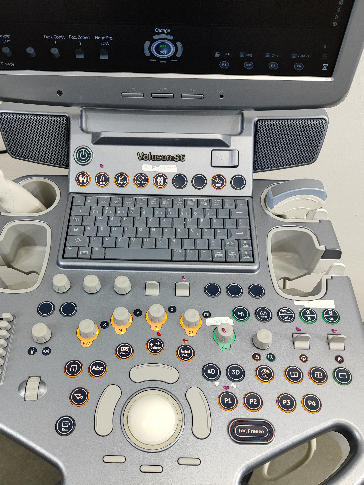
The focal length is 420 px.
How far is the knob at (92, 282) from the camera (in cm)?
48.7
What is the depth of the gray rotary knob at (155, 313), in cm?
49.7
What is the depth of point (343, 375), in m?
0.463
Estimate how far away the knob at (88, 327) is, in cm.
45.9
